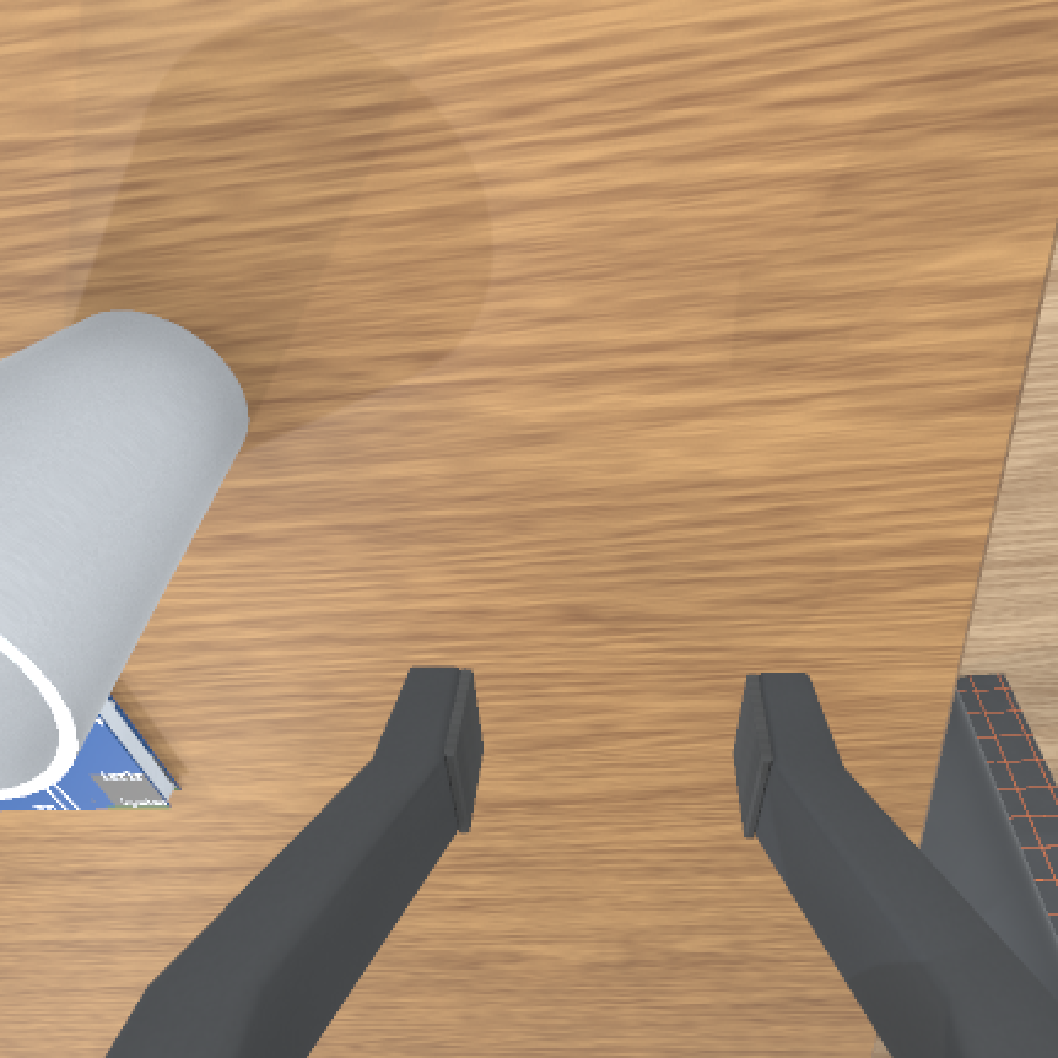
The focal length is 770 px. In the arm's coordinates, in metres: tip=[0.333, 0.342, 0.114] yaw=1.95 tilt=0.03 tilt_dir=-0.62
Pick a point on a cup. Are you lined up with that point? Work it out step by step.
Cup: pixel (15, 548)
Spot straight below the gripper: (622, 449)
Error right in the picture: about -0.101 m
Error up in the picture: about 0.032 m (measured parallel to the ground, though from here the point appears below the landing spot)
Picture right, in the arm's axes = (cos(yaw), sin(yaw)) = (cos(1.95), sin(1.95)) = (-0.370, 0.929)
Picture up, in the arm's axes = (-sin(yaw), cos(yaw)) = (-0.929, -0.370)
Move = error right * picture right + error up * picture up = -0.101 * (-0.370, 0.929) + 0.032 * (-0.929, -0.370) = (0.008, -0.106) m
Target = tip + move = (0.333, 0.342) + (0.008, -0.106) = (0.341, 0.236) m
Length of the move = sqrt(0.008^2 + (-0.106)^2) = 0.106 m
Lined up (within 0.02 m)? 0.106 >= 0.02, so no
